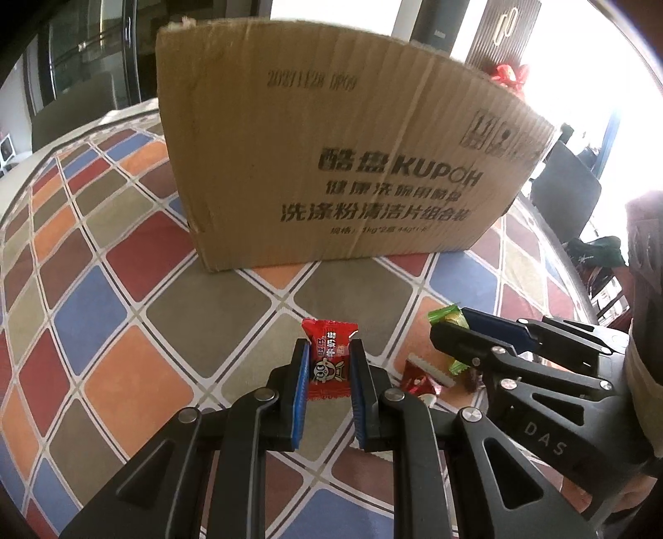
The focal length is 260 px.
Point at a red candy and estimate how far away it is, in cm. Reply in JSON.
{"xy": [329, 360], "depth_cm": 11.4}
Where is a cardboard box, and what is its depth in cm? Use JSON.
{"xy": [352, 165], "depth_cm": 11.1}
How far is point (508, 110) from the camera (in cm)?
8.4
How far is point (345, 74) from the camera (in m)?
0.070
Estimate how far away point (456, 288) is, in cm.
19.5
